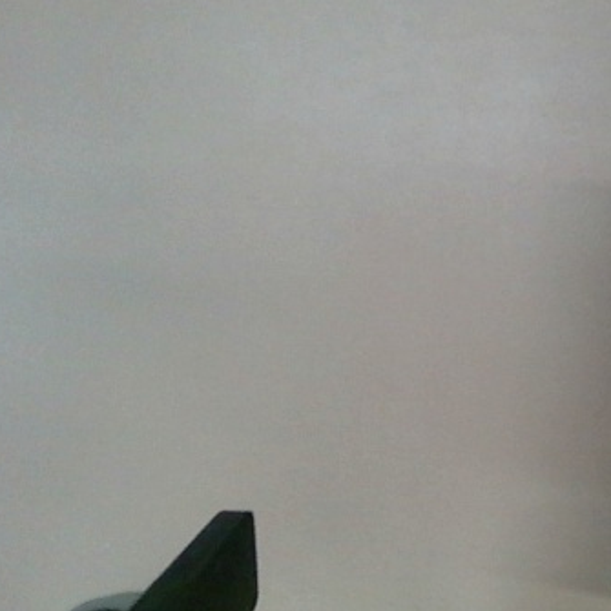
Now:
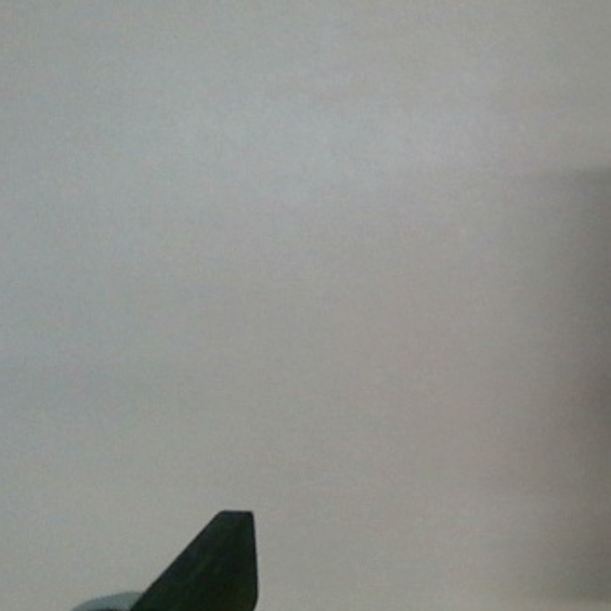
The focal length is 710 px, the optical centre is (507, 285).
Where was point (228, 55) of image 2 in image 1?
[302, 44]
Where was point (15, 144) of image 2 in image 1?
[109, 112]
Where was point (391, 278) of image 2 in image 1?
[434, 269]
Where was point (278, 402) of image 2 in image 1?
[322, 371]
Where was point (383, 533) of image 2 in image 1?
[407, 502]
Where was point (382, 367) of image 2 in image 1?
[419, 351]
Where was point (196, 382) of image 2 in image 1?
[251, 344]
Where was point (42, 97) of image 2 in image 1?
[135, 71]
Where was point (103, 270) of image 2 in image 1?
[177, 234]
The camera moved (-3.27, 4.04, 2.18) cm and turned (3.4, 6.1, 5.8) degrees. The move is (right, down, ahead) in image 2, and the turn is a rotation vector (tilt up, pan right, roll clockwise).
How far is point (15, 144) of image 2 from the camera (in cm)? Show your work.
Match in image 1: (109, 112)
Lens distortion: too large to triangulate
Estimated depth ≈ 62.1 cm
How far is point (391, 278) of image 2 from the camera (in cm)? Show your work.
Match in image 1: (434, 269)
Lens distortion: small
Without the rotation = (434, 269) rotated by (-3.4, -6.1, -5.8) degrees = (357, 323)
Disparity in y = 323 − 278 = 45 px
Pixels from centre = 323 − 285 = 38 px
Depth = (focal length × move down − pixels from centre × move ahead) / disparity = (710 × 4.04 − 38 × 2.18) / 45 = (2868.4 − 82.84) / 45 = 2785.56 / 45 = 61.9 cm
